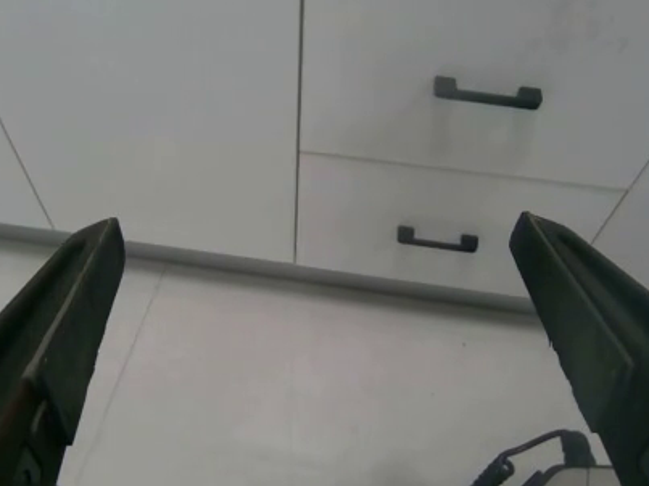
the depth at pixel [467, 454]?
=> 74.3 centimeters
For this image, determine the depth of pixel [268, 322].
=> 84.2 centimeters
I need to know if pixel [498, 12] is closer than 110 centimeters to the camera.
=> Yes
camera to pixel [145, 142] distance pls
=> 64.5 centimeters
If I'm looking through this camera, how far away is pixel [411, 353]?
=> 83.2 centimeters
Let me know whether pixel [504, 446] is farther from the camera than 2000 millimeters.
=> No
